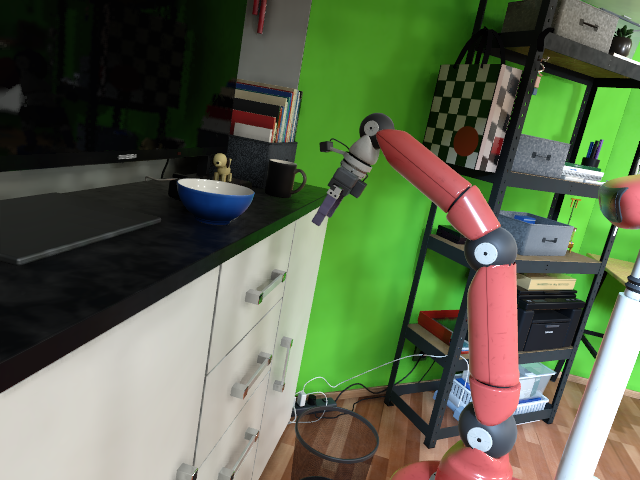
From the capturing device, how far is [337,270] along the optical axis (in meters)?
1.988

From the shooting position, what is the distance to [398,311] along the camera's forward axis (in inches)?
86.80

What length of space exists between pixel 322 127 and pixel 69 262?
1.264m

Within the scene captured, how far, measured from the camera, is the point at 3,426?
42.4 centimetres

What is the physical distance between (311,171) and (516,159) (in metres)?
0.729

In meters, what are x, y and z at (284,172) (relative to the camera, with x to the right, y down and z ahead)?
(-0.097, -0.185, 1.341)

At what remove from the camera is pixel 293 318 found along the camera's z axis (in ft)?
5.030

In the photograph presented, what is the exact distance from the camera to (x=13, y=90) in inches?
26.50

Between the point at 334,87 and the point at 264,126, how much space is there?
0.432m

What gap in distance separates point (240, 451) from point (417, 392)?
125.0 cm

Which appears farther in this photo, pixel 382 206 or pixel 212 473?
pixel 382 206

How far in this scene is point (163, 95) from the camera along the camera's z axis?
1032 mm

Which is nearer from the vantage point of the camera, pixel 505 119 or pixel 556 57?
pixel 505 119

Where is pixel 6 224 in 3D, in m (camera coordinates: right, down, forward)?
(-0.445, -0.022, 0.695)

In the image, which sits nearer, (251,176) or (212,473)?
(212,473)

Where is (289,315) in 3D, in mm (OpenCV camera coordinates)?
(-91, 226, 1465)

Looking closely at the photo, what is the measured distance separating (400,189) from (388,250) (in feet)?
0.864

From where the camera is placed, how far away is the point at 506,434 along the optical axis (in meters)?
0.972

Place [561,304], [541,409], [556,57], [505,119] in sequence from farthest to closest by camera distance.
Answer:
[541,409] > [561,304] > [556,57] > [505,119]

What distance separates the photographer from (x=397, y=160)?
101.5 centimetres

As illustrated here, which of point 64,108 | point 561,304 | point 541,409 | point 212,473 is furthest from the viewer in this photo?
point 541,409

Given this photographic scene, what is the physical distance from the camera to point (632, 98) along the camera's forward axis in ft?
8.088

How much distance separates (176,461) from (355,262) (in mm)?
1272
